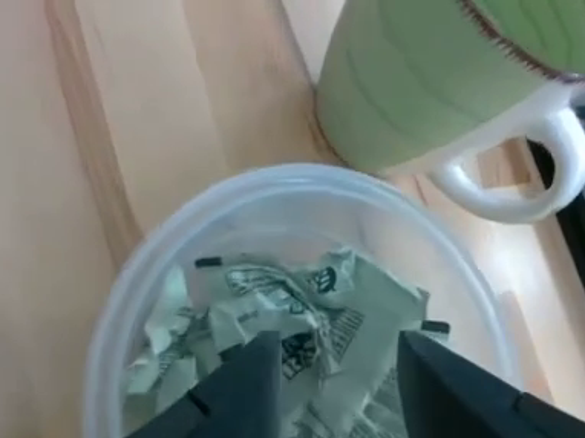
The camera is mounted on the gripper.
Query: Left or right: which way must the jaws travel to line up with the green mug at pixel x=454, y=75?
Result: Right
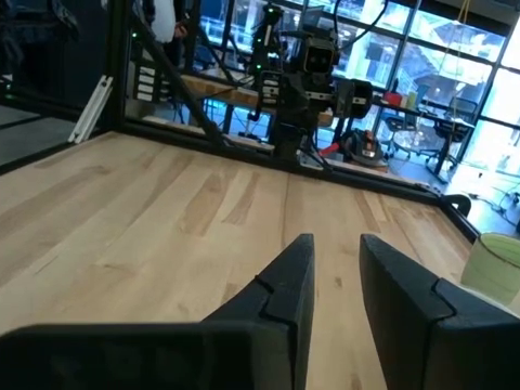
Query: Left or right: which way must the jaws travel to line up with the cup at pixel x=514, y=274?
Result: Right
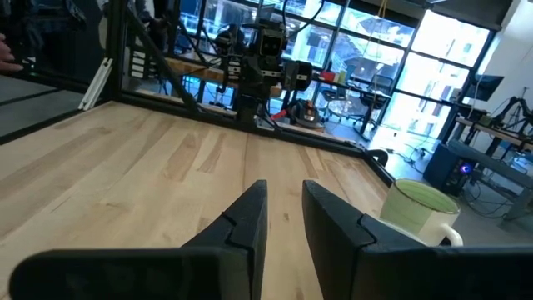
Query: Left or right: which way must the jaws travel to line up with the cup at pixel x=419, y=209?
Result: Right
